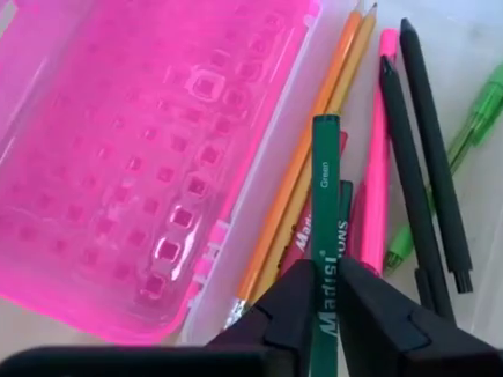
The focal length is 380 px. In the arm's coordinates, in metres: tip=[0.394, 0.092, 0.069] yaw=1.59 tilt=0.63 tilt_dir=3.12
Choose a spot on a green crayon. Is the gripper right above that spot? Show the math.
Green crayon: pixel (326, 221)
Spot straight below the gripper: (310, 294)
Error right in the image ≈ -0.001 m
Error up in the image ≈ 0.014 m
Image right, in the arm's axes = (cos(yaw), sin(yaw)) = (cos(1.59), sin(1.59)) = (-0.019, 1.000)
Image up, in the arm's axes = (-sin(yaw), cos(yaw)) = (-1.000, -0.019)
Move = error right · image right + error up · image up = -0.001 · (-0.019, 1.000) + 0.014 · (-1.000, -0.019) = (-0.014, -0.001) m
New position = tip + move = (0.394, 0.092) + (-0.014, -0.001) = (0.380, 0.091) m
Length of the move = √((-0.014)² + (-0.001)²) = 0.014 m
Lined up (within 0.02 m)? 0.014 < 0.02, so yes
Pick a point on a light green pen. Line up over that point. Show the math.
Light green pen: pixel (475, 120)
Spot straight below the gripper: (310, 294)
Error right in the image ≈ 0.084 m
Error up in the image ≈ 0.084 m
Image right, in the arm's axes = (cos(yaw), sin(yaw)) = (cos(1.59), sin(1.59)) = (-0.019, 1.000)
Image up, in the arm's axes = (-sin(yaw), cos(yaw)) = (-1.000, -0.019)
Move = error right · image right + error up · image up = 0.084 · (-0.019, 1.000) + 0.084 · (-1.000, -0.019) = (-0.086, 0.082) m
New position = tip + move = (0.394, 0.092) + (-0.086, 0.082) = (0.308, 0.174) m
Length of the move = √((-0.086)² + 0.082²) = 0.119 m
Lined up already (within 0.02 m)? 0.119 ≥ 0.02, so no
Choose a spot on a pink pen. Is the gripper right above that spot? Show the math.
Pink pen: pixel (376, 174)
Spot straight below the gripper: (310, 294)
Error right in the image ≈ 0.031 m
Error up in the image ≈ 0.054 m
Image right, in the arm's axes = (cos(yaw), sin(yaw)) = (cos(1.59), sin(1.59)) = (-0.019, 1.000)
Image up, in the arm's axes = (-sin(yaw), cos(yaw)) = (-1.000, -0.019)
Move = error right · image right + error up · image up = 0.031 · (-0.019, 1.000) + 0.054 · (-1.000, -0.019) = (-0.055, 0.030) m
New position = tip + move = (0.394, 0.092) + (-0.055, 0.030) = (0.339, 0.122) m
Length of the move = √((-0.055)² + 0.030²) = 0.063 m
Lined up (within 0.02 m)? 0.063 ≥ 0.02, so no
